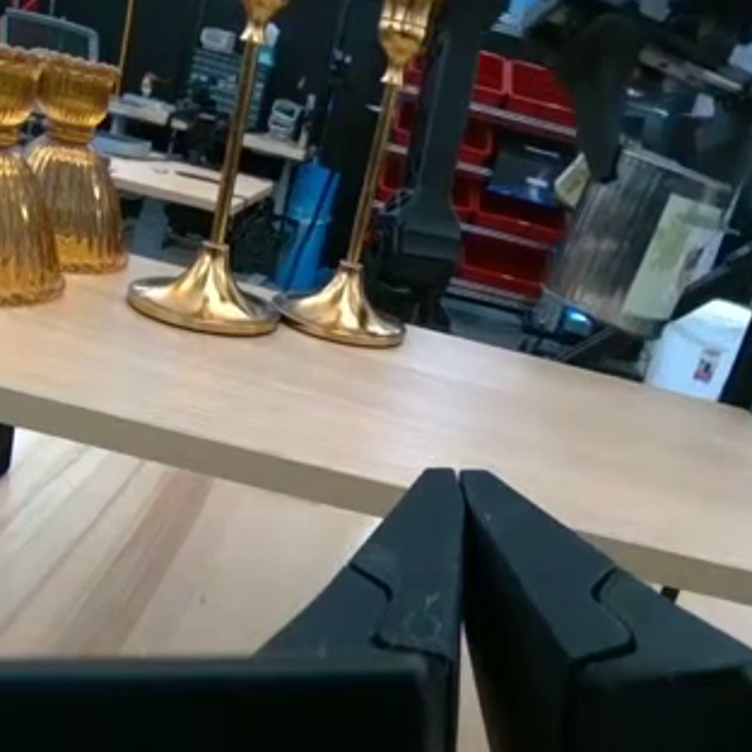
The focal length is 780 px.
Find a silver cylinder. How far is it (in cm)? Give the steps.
Location: (649, 222)
Edge pixels: (605, 321), (675, 165)
Apparent span = √((675 − 605)² + (321 − 165)²) = 171 px
Physical span ≈ 9.5 cm
Depth = focal length × physical span ÷ apparent span = 780 × 9.5 ÷ 171 = 43.3 cm
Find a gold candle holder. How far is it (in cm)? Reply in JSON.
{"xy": [331, 312], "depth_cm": 36.7}
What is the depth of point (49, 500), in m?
0.44
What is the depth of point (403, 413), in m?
0.29
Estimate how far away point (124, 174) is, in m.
2.11
